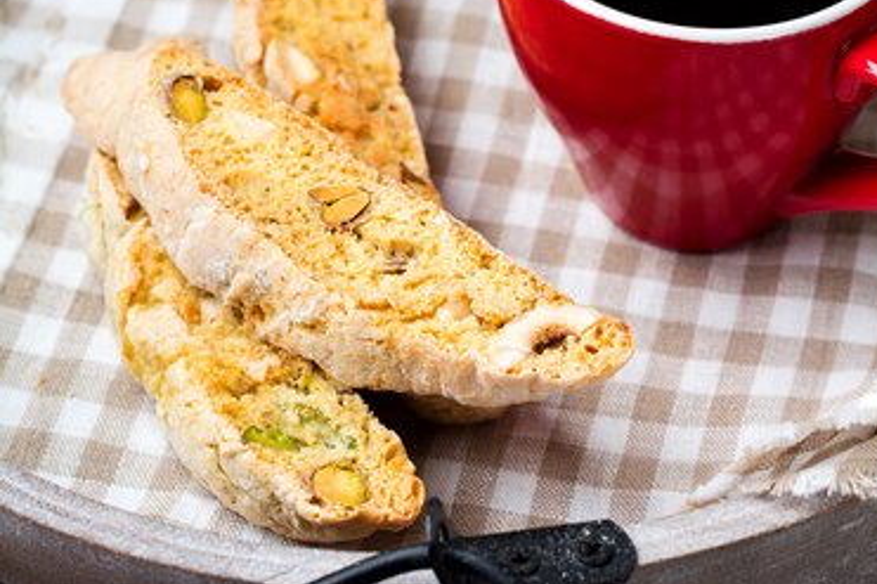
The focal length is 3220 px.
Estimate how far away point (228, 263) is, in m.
0.496
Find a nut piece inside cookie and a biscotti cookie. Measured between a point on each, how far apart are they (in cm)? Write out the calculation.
Nut piece inside cookie: pixel (537, 332), depth ~ 48.9 cm
Biscotti cookie: pixel (329, 239), depth ~ 50.2 cm
Offset across the image ~ 3.5 cm
Depth offset = 50.2 - 48.9 = 1.3 cm
Straight-line distance = sqrt(offset across the image**2 + depth offset**2) = sqrt(3.5**2 + 1.3**2) = 3.7 cm
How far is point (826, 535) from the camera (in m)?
0.479
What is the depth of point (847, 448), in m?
0.483
